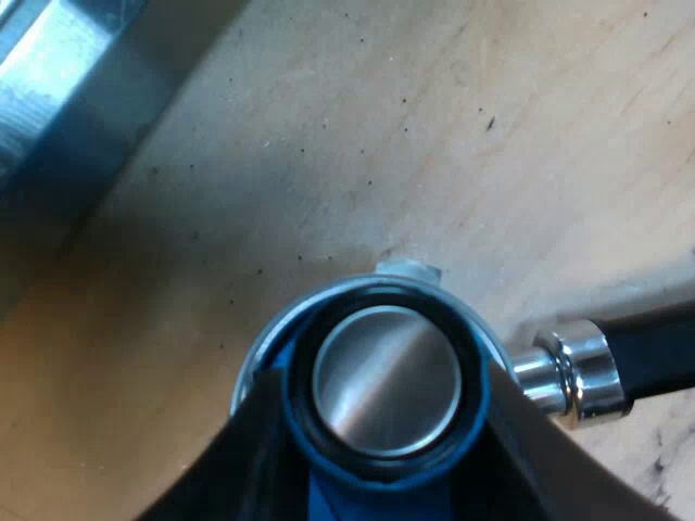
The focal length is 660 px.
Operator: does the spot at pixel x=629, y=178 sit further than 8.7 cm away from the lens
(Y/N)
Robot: Y.
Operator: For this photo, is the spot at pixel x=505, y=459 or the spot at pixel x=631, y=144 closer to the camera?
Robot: The spot at pixel x=505, y=459.
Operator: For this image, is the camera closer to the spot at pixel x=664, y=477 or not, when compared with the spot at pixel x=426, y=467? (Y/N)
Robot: N.
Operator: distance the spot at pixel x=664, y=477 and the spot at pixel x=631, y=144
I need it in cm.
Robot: 8 cm.
